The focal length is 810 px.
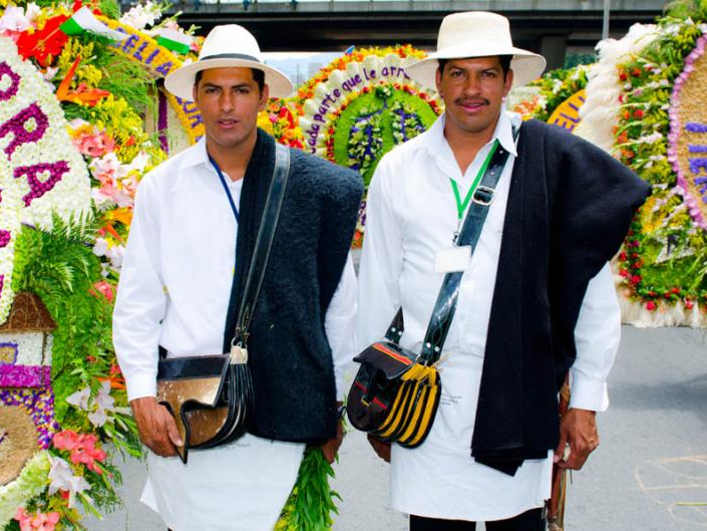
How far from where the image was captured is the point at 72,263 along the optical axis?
8.46ft

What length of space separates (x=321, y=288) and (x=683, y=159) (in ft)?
10.7

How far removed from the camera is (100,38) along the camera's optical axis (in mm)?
2791

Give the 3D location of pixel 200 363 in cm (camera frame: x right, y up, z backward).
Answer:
(-40, -26, -214)

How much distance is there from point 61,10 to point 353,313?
56.3 inches

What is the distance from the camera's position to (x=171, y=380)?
2.16 meters

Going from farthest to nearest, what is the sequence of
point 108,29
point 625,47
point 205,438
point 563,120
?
point 563,120 > point 625,47 > point 108,29 > point 205,438

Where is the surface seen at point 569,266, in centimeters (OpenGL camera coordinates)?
(57, 0, -215)

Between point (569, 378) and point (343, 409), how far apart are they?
67 centimetres

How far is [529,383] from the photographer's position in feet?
7.08

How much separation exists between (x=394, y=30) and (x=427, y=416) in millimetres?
32599

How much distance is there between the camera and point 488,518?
220 cm

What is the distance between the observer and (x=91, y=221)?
2.64 m

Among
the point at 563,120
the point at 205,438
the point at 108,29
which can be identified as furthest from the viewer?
the point at 563,120

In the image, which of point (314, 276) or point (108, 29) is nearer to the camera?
point (314, 276)

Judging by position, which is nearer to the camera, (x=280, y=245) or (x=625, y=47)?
(x=280, y=245)

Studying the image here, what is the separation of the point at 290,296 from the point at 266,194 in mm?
285

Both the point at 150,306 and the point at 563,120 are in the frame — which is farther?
the point at 563,120

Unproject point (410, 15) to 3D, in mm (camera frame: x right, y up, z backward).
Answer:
(2203, 9624, -31340)

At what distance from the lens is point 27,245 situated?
8.36 feet

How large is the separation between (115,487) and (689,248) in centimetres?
349

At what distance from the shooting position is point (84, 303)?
257 cm

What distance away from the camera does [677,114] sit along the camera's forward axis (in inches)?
186
